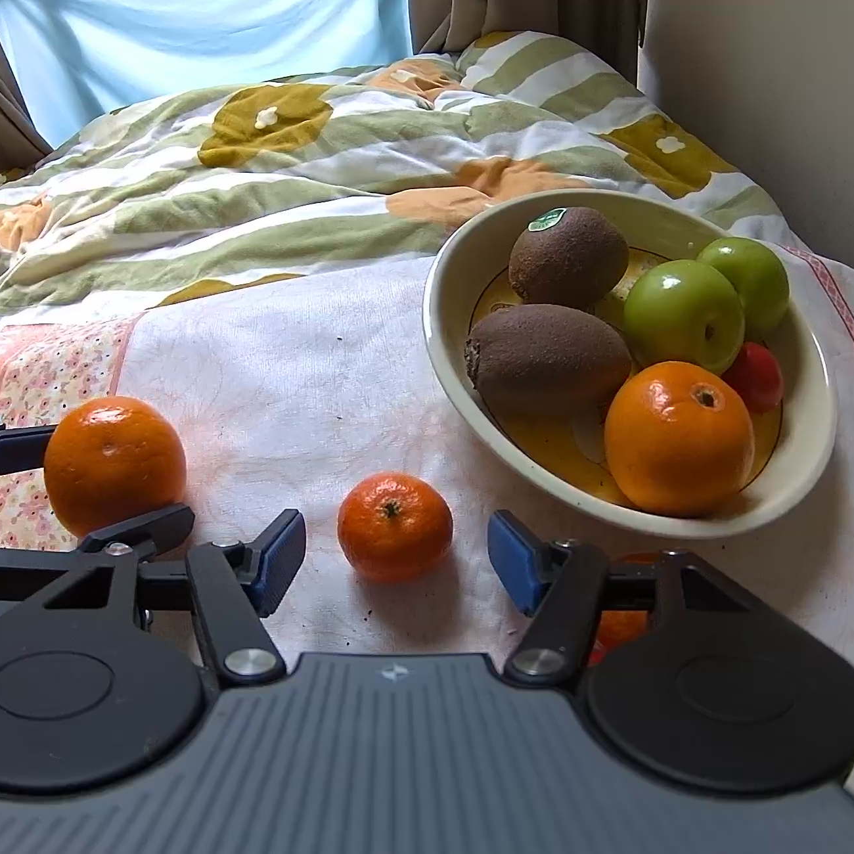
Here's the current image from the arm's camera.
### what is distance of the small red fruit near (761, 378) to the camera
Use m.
I'd estimate 0.169m.

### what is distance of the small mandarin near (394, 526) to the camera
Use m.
I'd estimate 0.152m.

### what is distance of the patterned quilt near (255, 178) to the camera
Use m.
I'd estimate 0.664m.

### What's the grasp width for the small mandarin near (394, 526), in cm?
Probably around 3.9cm.

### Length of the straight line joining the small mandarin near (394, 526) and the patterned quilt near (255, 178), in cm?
My estimate is 66.9cm.

